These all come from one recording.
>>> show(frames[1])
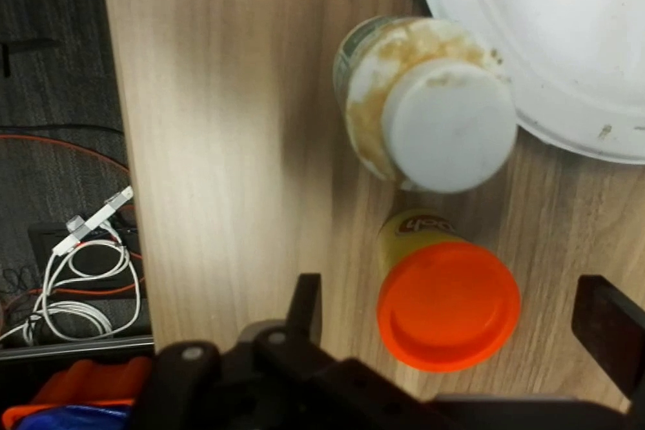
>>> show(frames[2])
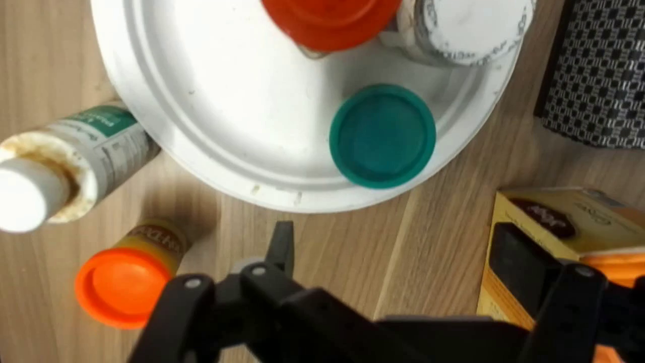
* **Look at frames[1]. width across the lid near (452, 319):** 5 centimeters
